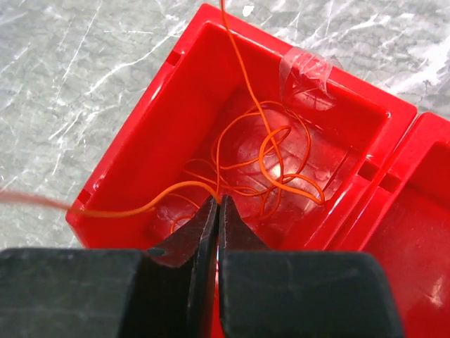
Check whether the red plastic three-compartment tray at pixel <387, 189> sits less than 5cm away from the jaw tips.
Nope.
